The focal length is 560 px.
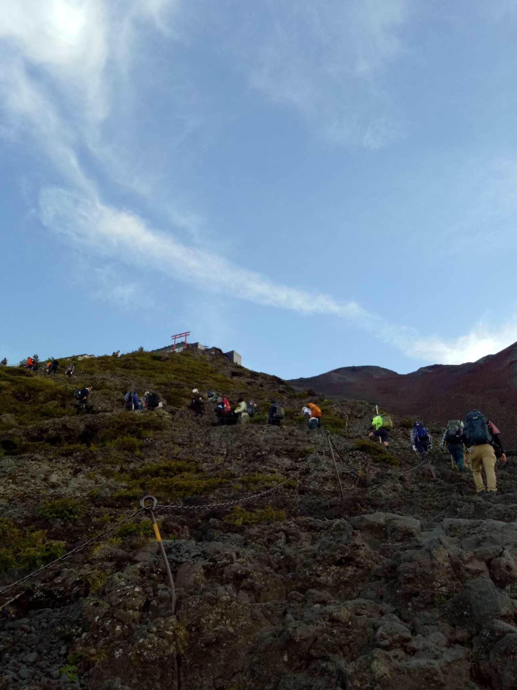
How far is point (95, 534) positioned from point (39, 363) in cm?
3187

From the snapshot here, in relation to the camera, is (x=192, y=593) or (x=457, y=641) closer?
(x=457, y=641)

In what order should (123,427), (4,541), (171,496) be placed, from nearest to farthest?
(4,541)
(171,496)
(123,427)

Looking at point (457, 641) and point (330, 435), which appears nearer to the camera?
point (457, 641)

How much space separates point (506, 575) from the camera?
757 cm

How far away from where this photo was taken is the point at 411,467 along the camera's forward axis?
18548mm

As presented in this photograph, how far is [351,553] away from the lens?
28.7 ft

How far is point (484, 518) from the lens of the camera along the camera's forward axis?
11193mm

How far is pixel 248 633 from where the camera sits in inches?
288

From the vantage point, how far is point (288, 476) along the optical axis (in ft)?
56.5

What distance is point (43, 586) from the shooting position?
29.7ft

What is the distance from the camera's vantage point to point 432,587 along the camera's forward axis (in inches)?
293

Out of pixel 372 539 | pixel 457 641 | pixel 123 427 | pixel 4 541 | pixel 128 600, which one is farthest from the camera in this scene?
pixel 123 427

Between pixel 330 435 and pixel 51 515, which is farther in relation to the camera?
pixel 330 435

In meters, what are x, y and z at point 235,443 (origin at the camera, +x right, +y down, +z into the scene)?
(-0.89, 3.90, 21.79)

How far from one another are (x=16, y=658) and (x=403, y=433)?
21.5 meters

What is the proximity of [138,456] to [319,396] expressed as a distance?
2518 centimetres

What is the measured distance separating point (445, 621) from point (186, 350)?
5057 cm

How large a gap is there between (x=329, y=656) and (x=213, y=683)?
1482 millimetres

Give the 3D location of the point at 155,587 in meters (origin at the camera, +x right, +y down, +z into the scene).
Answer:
(-1.58, 3.72, 8.42)

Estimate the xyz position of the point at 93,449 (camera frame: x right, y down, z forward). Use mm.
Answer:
(-5956, 3794, 19979)

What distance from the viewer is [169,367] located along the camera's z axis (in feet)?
145

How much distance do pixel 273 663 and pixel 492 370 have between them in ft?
154
